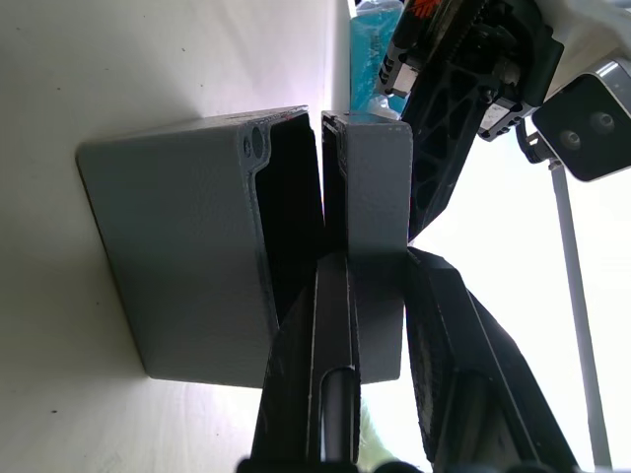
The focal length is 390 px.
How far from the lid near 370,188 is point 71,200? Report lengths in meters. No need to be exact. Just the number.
0.07

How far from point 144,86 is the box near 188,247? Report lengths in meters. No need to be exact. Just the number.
0.06

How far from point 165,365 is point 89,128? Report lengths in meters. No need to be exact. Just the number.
0.07

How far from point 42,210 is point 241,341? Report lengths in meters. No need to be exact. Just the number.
0.06

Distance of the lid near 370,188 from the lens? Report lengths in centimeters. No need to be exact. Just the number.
9

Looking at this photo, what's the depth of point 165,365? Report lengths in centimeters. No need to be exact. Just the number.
11

